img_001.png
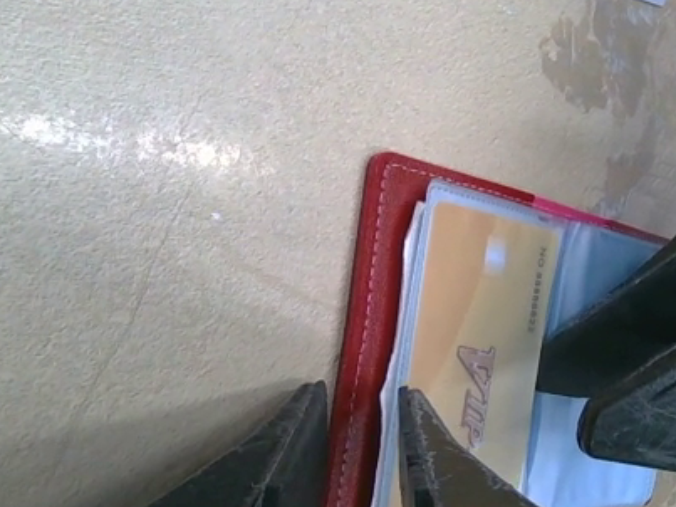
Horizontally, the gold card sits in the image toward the right.
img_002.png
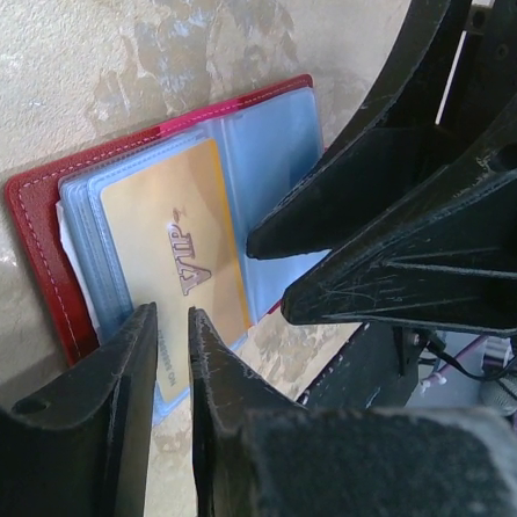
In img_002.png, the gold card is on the left.
